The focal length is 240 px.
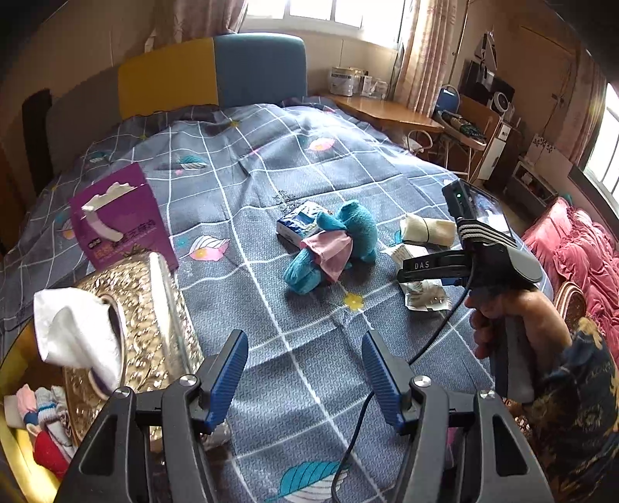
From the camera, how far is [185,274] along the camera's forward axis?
294 millimetres

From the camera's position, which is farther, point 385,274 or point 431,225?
point 431,225

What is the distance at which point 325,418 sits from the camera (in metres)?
0.20

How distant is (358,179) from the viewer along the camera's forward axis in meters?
0.48

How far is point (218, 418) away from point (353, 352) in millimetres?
206

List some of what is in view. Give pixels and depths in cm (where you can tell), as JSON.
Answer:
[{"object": "bed", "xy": [271, 162], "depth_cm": 46.6}, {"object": "gold tissue box", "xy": [143, 320], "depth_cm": 14.2}, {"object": "sock-filled bin", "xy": [35, 422]}]

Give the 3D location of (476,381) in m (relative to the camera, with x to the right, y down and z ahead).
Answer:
(0.228, 0.147, 0.228)

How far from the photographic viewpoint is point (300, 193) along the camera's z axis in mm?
426

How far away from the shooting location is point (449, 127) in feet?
4.06

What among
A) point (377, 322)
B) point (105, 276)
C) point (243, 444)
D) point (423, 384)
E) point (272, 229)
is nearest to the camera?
point (423, 384)

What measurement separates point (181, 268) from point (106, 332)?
186 mm

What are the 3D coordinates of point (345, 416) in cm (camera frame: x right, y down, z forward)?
(4.1, 14.7, 20.5)

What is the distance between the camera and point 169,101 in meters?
0.60

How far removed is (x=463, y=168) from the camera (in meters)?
1.59

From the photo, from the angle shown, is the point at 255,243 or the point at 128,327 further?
the point at 255,243

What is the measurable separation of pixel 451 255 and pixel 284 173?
37.6 centimetres

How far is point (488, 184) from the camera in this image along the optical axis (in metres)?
1.75

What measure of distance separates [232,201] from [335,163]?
0.25 m
